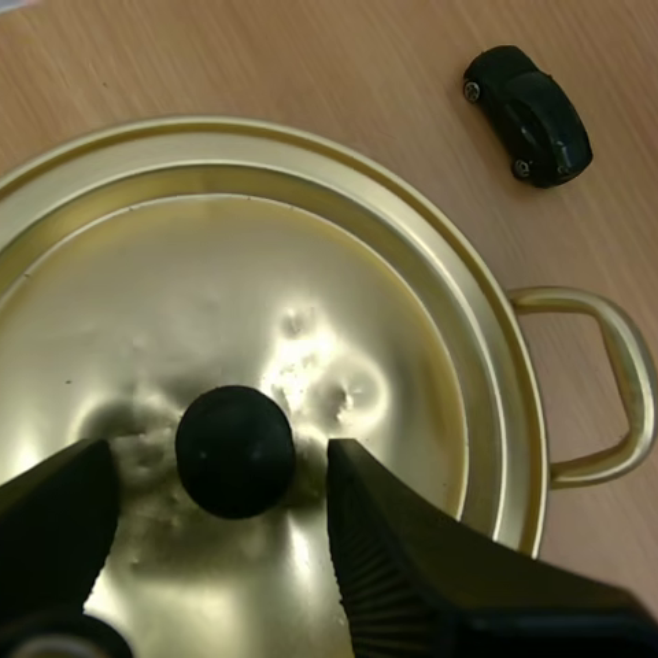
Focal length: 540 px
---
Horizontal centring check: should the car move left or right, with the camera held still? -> left
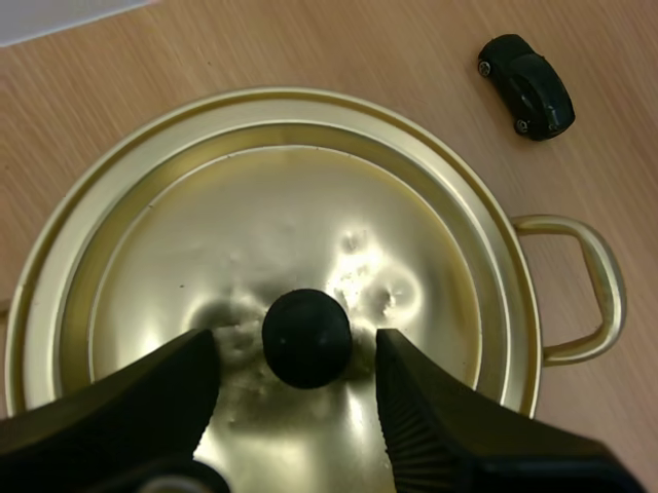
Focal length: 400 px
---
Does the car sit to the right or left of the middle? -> right
